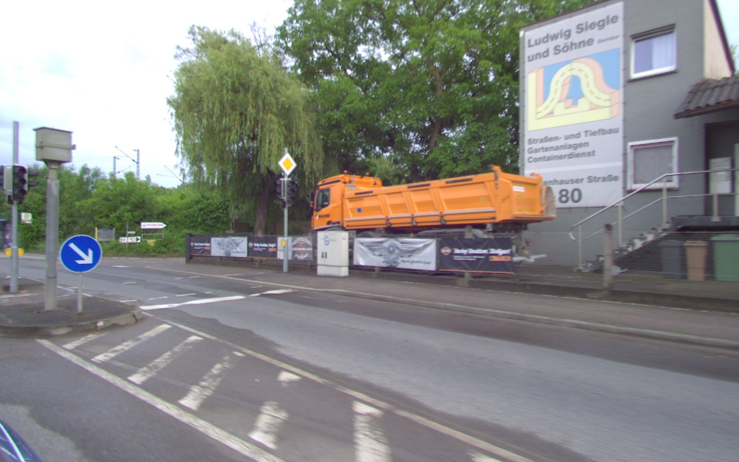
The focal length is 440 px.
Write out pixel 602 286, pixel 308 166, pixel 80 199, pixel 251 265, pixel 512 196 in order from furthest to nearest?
pixel 80 199 > pixel 308 166 > pixel 251 265 > pixel 512 196 > pixel 602 286

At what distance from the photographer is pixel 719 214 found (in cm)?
1209

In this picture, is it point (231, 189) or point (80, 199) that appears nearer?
point (231, 189)

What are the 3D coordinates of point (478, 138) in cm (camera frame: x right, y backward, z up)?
(481, -1955, 399)

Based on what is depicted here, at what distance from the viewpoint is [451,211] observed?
12.3 m

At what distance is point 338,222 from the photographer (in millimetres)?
15758

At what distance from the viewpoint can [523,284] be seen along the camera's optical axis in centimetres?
981

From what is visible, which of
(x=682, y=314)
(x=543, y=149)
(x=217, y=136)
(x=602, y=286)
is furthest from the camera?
(x=217, y=136)

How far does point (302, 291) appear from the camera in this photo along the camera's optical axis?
11.5 m

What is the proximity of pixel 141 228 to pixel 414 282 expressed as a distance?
1276 inches

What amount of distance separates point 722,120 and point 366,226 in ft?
33.4

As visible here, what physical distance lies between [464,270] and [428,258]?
1.04 meters

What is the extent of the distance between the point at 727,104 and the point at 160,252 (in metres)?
35.7

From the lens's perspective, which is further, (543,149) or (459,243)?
(543,149)

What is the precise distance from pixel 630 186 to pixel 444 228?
18.4 ft

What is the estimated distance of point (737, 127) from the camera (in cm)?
1190

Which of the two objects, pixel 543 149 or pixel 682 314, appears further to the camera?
pixel 543 149

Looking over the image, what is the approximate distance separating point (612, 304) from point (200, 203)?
126 ft

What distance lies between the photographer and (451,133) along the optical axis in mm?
21298

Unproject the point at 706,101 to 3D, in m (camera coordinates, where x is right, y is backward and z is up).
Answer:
(7.10, -9.38, 2.65)

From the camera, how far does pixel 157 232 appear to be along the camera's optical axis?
126 ft

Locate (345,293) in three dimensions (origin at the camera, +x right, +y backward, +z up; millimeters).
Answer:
(-575, -10645, -1463)

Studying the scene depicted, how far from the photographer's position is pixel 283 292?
11.6 m
